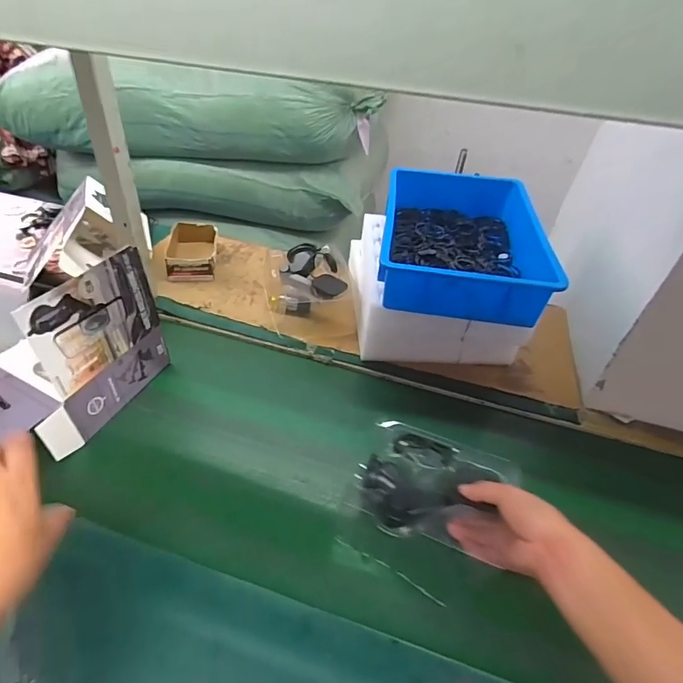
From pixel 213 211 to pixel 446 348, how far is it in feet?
4.39

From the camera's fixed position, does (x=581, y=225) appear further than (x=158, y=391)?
Yes

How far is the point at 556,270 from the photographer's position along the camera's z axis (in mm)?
700

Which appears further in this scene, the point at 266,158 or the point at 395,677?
the point at 266,158

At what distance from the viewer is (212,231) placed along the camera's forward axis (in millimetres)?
1056

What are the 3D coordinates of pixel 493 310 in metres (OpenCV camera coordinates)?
(0.239, -0.050, 0.723)

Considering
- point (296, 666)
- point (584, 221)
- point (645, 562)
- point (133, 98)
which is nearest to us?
point (296, 666)

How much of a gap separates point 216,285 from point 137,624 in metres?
0.66

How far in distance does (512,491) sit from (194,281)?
76.1 cm

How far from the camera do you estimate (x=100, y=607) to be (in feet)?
1.58

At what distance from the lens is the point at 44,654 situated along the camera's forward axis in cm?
43.5

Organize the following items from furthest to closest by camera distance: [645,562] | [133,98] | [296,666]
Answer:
[133,98], [645,562], [296,666]

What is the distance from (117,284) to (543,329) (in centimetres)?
81.5

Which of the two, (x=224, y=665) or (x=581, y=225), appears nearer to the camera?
(x=224, y=665)

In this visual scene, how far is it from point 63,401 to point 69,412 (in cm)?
2.1

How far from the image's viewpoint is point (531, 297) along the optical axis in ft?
2.25

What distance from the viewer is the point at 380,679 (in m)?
0.47

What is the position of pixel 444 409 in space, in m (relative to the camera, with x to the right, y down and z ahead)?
(0.185, 0.123, 0.820)

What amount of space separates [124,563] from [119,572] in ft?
0.03

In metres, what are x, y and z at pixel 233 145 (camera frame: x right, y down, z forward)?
(-0.412, -0.742, 1.653)

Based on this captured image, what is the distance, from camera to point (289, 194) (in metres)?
1.74

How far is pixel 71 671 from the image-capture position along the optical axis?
1.442ft

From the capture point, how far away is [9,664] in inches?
16.43
